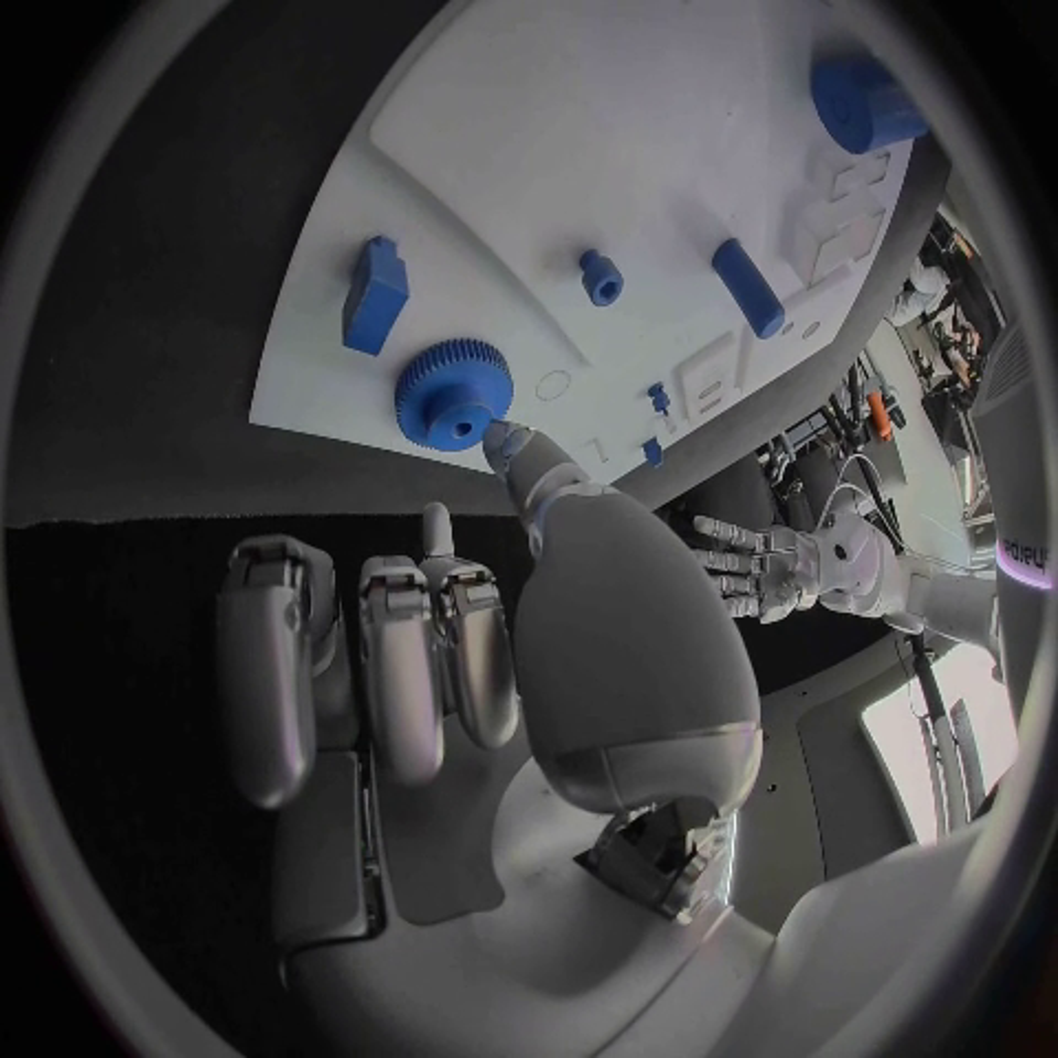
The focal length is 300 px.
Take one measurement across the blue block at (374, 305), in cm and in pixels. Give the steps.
Physical size ≈ 2.9 cm
Opposite edges: (359, 351), (394, 246)
Apparent size = √((394 − 359)² + (351 − 246)²) = 111 px
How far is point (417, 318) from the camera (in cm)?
10.2
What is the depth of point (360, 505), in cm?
21.2
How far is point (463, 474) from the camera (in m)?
0.236
